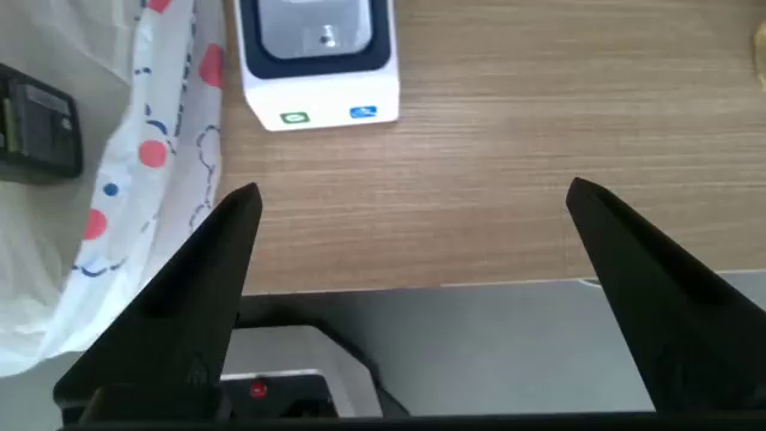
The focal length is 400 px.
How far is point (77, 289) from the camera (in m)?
0.173
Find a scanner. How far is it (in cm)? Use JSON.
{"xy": [318, 54], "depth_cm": 23.0}
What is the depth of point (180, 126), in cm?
21.9
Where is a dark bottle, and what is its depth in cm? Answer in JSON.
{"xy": [35, 126], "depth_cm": 24.0}
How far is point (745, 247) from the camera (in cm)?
28.4
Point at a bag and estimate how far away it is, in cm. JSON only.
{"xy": [143, 180], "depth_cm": 19.1}
